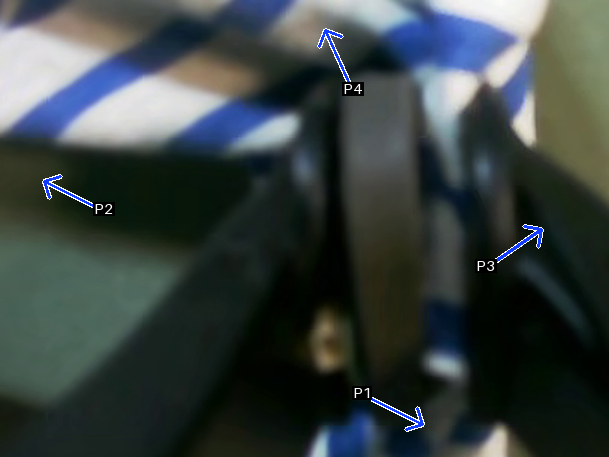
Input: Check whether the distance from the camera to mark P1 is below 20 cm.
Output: Yes
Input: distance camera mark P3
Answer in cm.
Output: 8.6 cm
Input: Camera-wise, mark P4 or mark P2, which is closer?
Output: Mark P4
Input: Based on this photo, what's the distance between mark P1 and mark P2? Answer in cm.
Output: 9.2 cm
